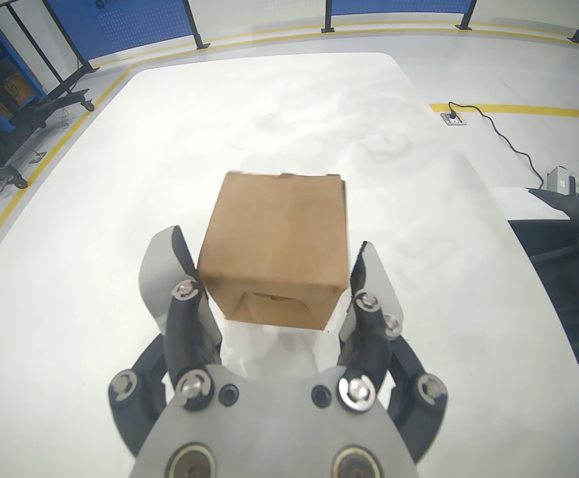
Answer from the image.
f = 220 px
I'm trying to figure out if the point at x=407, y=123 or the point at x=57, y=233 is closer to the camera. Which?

the point at x=57, y=233

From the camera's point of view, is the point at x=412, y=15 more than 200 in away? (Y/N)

N

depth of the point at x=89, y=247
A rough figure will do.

approximately 9 in

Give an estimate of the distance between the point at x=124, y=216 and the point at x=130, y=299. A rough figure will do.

approximately 4 in

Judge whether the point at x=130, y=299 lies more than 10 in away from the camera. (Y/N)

N

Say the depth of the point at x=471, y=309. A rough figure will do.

approximately 7 in

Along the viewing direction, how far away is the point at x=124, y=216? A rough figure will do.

approximately 10 in

